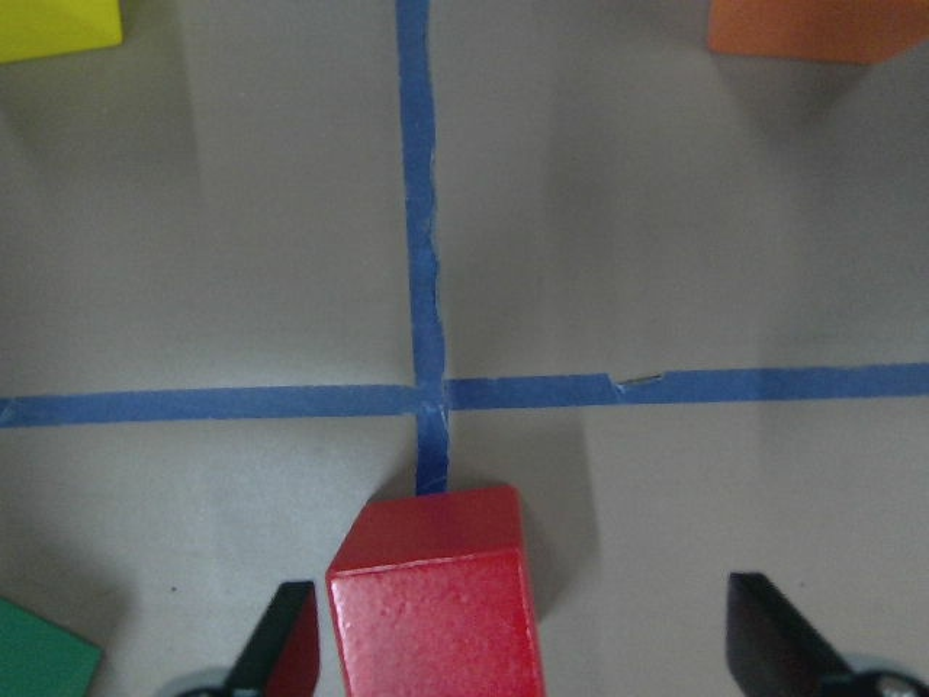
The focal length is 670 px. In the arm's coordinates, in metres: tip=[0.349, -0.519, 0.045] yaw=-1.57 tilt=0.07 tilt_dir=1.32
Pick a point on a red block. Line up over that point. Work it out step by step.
Red block: at (427, 580)
Spot straight below the gripper: (518, 590)
Offset right in the image ≈ -0.022 m
Offset up in the image ≈ 0.003 m
Image right, in the arm's axes = (cos(yaw), sin(yaw)) = (cos(-1.57), sin(-1.57)) = (0.001, -1.000)
Image up, in the arm's axes = (-sin(yaw), cos(yaw)) = (1.000, 0.001)
Move = offset right × image right + offset up × image up = -0.022 × (0.001, -1.000) + 0.003 × (1.000, 0.001) = (0.003, 0.022) m
Goal = tip + move = (0.349, -0.519) + (0.003, 0.022) = (0.352, -0.497) m
Length of the move = √(0.003² + 0.022²) = 0.022 m
Already lined up (within 0.02 m)? 0.022 ≥ 0.02, so no
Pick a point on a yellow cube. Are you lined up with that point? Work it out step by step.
Yellow cube: at (37, 28)
Spot straight below the gripper: (518, 590)
Offset right in the image ≈ -0.127 m
Offset up in the image ≈ 0.145 m
Image right, in the arm's axes = (cos(yaw), sin(yaw)) = (cos(-1.57), sin(-1.57)) = (0.001, -1.000)
Image up, in the arm's axes = (-sin(yaw), cos(yaw)) = (1.000, 0.001)
Move = offset right × image right + offset up × image up = -0.127 × (0.001, -1.000) + 0.145 × (1.000, 0.001) = (0.145, 0.127) m
Goal = tip + move = (0.349, -0.519) + (0.145, 0.127) = (0.494, -0.392) m
Length of the move = √(0.145² + 0.127²) = 0.193 m
Lined up (within 0.02 m)? 0.193 ≥ 0.02, so no
